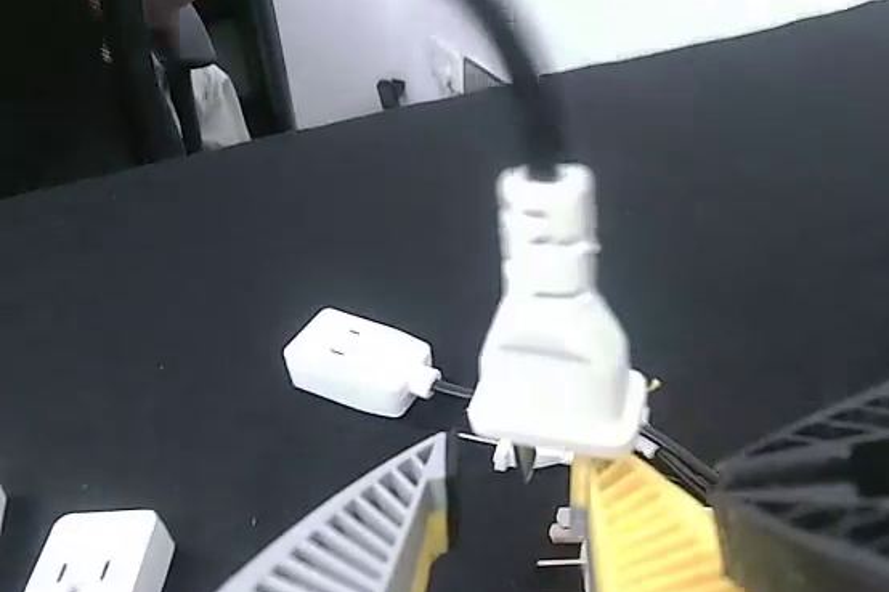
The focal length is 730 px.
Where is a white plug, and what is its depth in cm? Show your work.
Location: (350, 361)
Opposite edges: (292, 341), (432, 387)
Size in the image = sqrt((432 - 292)^2 + (387 - 341)^2) = 147 px
Actual size ≈ 5.6 cm
Depth = focal length * actual size / size in the image = 730 * 5.6 / 147 = 27.8 cm
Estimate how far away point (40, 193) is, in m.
0.375
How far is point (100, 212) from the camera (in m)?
0.364
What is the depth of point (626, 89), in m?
0.477
